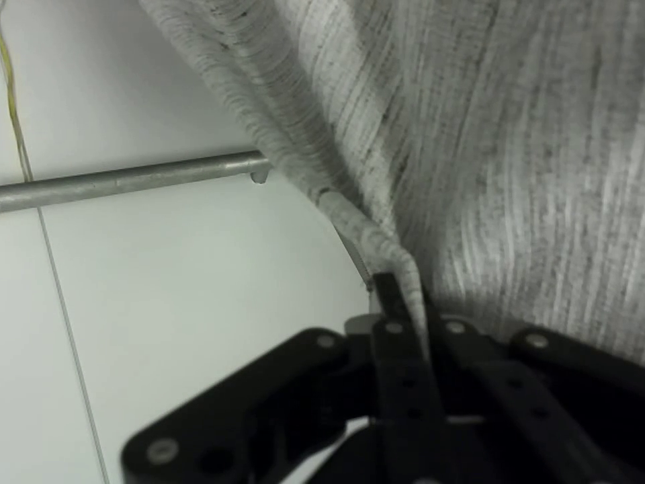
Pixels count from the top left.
Prompt: Going by depth from the camera, is the spot at pixel (34, 456) the nearer one relative to the spot at pixel (408, 275)? Return a boolean.
Response: False

Prompt: How far off is the spot at pixel (11, 335) from whoever took this picture? Use a full sentence.
Response: The distance from the camera to the spot at pixel (11, 335) is 0.712 metres.

Prompt: what depth is the spot at pixel (202, 119) at
Use a full sentence.
Response: Relative to the camera, the spot at pixel (202, 119) sits at a depth of 1.104 metres.

Prompt: Quick one: the spot at pixel (100, 456) or the spot at pixel (173, 157), which is farther out from the camera? Use a full sentence.
Response: Comparing the spot at pixel (173, 157) with the spot at pixel (100, 456), the object at greater depth is the spot at pixel (173, 157).

Prompt: Say the depth of the spot at pixel (426, 455). Use a full sentence.
Response: From the look of it, the spot at pixel (426, 455) is 0.077 metres from the camera.

Prompt: Give me the direct distance from the spot at pixel (173, 157) to the spot at pixel (34, 456). Use a full sentence.
Response: Between the spot at pixel (173, 157) and the spot at pixel (34, 456), the distance is 0.608 metres.

